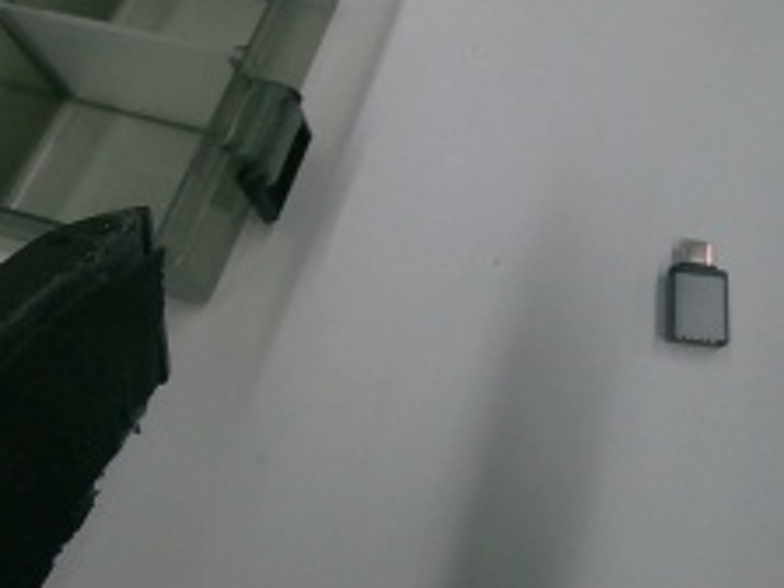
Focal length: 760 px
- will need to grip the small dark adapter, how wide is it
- 1.5 centimetres
